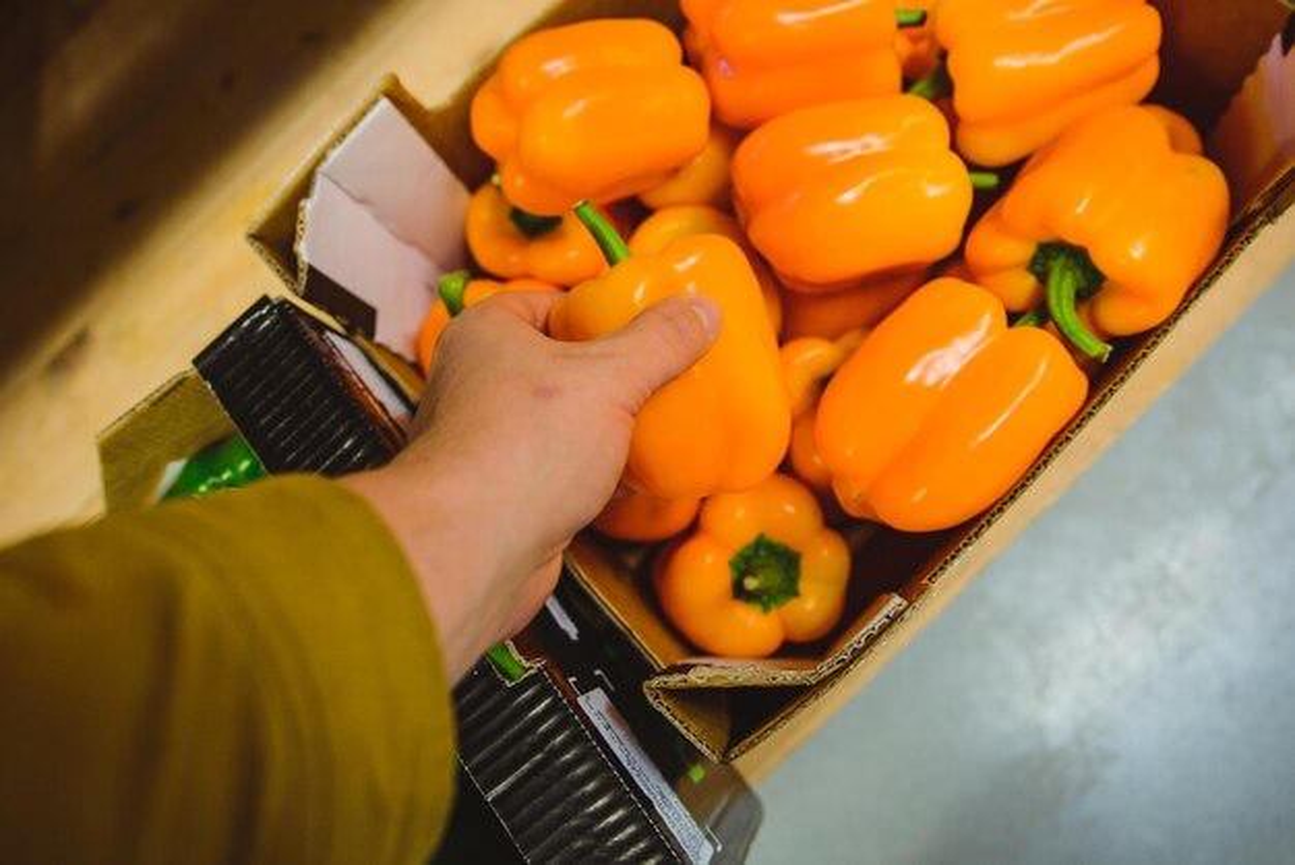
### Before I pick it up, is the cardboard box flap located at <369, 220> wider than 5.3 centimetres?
Yep.

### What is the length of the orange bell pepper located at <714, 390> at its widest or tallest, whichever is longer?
11.6 centimetres.

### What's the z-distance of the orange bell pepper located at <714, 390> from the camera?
50.4 centimetres.

